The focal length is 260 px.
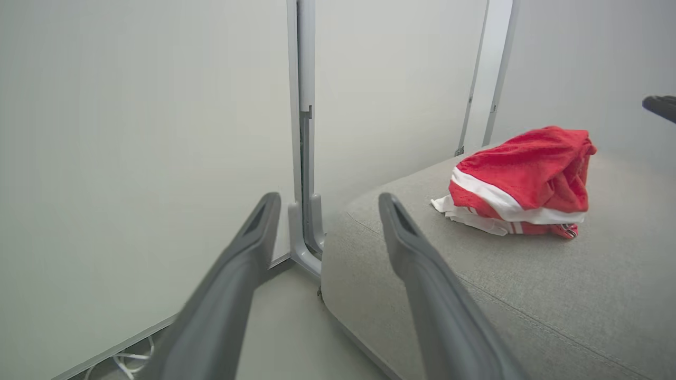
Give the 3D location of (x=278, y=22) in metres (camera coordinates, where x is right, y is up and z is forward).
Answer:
(-0.129, 0.346, 0.551)

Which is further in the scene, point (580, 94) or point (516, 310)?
point (580, 94)

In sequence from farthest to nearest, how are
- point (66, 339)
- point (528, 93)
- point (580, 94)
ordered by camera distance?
1. point (528, 93)
2. point (580, 94)
3. point (66, 339)

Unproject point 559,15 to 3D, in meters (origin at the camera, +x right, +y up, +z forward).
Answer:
(0.861, 0.653, 0.961)

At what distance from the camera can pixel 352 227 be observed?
47.9 cm

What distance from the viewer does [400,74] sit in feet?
2.947

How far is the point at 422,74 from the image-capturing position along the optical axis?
99.3 cm

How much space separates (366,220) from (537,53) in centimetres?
115.3

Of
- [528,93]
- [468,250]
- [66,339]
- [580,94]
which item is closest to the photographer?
[468,250]

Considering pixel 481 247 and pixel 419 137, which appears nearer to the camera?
pixel 481 247

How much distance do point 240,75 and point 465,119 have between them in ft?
4.077

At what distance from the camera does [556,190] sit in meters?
0.324

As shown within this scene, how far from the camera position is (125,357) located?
1.783 feet

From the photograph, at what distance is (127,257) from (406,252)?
59.0cm

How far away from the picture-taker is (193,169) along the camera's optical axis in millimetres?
515

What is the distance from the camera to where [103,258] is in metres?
0.445

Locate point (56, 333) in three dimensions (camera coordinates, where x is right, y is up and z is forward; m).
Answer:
(-0.497, -0.267, 0.418)

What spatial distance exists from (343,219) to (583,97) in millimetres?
1135

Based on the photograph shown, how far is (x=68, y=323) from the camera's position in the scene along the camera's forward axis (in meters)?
0.428

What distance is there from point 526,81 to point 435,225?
43.16 inches

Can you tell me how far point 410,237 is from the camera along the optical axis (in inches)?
3.09

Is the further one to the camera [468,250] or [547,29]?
[547,29]

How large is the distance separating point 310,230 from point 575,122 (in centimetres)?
113.7
